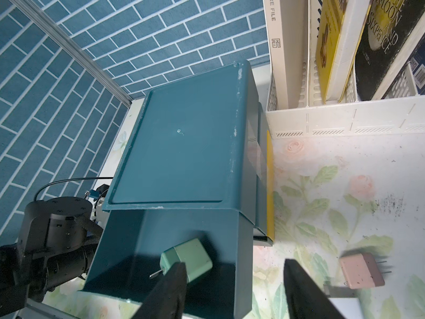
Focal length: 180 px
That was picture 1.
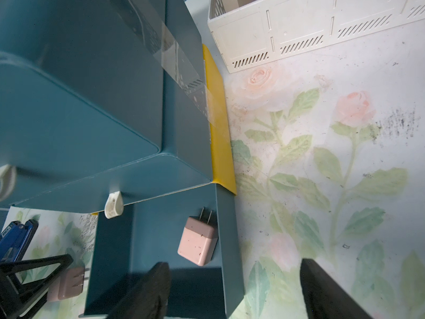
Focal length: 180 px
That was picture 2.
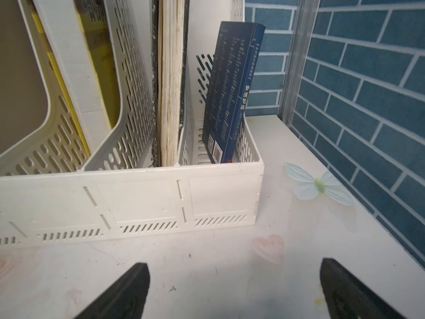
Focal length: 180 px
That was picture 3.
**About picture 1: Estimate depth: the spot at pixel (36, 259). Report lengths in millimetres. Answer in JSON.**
{"estimate_mm": 274}

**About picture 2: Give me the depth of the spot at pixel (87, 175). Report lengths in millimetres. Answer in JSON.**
{"estimate_mm": 142}

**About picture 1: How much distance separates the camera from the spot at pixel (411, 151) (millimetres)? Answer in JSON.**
{"estimate_mm": 298}

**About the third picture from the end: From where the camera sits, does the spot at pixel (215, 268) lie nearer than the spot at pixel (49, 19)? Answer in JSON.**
{"estimate": true}

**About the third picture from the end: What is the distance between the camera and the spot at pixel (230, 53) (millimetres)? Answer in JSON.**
{"estimate_mm": 631}

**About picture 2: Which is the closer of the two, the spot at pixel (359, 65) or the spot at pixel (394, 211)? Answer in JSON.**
{"estimate": "spot at pixel (394, 211)"}

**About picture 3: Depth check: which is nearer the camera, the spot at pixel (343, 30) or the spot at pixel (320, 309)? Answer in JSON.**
{"estimate": "spot at pixel (320, 309)"}

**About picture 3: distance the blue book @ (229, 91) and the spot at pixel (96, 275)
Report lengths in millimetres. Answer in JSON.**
{"estimate_mm": 242}

